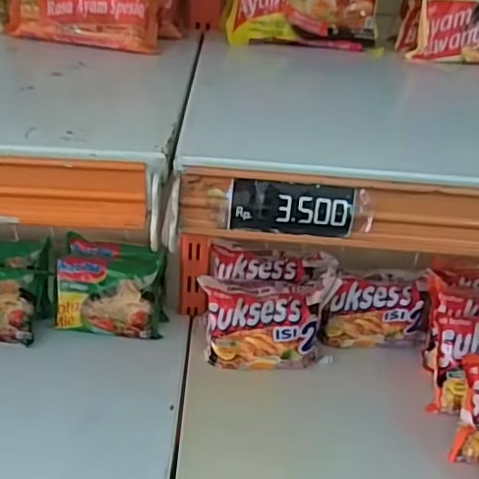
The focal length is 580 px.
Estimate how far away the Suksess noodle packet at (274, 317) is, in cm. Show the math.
Edge pixels: (197, 282), (334, 282)
Physical size ≈ 16.3 cm
Size in pixels = 334 - 197 = 137 px
Depth = focal length · physical size / size in pixels = 580 · 16.3 / 137 = 69.0 cm
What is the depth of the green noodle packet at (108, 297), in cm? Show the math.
Edge pixels: (56, 295), (161, 295)
Physical size ≈ 13.4 cm
Size in pixels = 161 - 56 = 105 px
Depth = focal length · physical size / size in pixels = 580 · 13.4 / 105 = 74.0 cm
